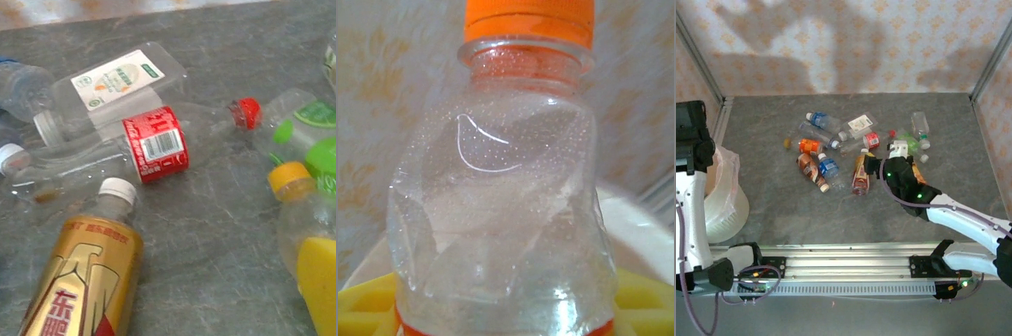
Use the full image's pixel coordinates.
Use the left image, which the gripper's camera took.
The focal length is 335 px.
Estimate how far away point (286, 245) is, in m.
0.228
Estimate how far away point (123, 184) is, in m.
0.277
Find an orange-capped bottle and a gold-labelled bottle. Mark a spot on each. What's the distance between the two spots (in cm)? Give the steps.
Orange-capped bottle: pixel (322, 220), depth ≈ 21.8 cm
Gold-labelled bottle: pixel (87, 267), depth ≈ 21.5 cm
Difference in the image plane ≈ 15.7 cm
Depth difference = 21.8 − 21.5 = 0.3 cm
Straight-line distance = √(difference in the image plane² + depth difference²) = √(15.7² + 0.3²) = 15.7 cm
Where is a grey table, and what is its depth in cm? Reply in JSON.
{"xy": [211, 208], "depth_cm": 29.6}
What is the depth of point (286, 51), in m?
0.417
